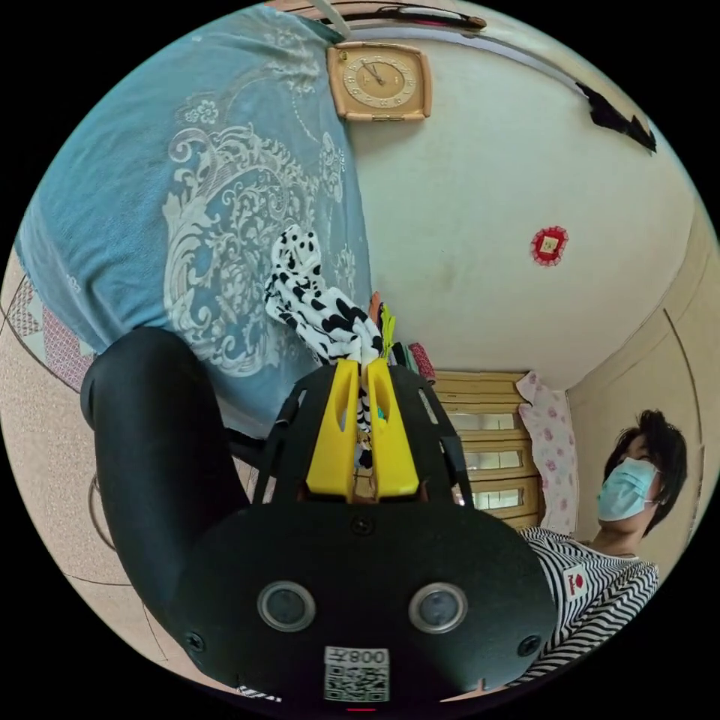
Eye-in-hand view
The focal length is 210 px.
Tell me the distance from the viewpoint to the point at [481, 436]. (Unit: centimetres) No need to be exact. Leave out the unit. 219
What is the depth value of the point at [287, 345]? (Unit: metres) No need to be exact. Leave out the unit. 0.46
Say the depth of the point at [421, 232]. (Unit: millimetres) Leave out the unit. 1179
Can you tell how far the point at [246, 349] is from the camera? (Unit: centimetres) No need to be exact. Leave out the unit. 32
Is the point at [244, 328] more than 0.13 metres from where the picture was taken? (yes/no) yes
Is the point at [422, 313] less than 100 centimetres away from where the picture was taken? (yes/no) no
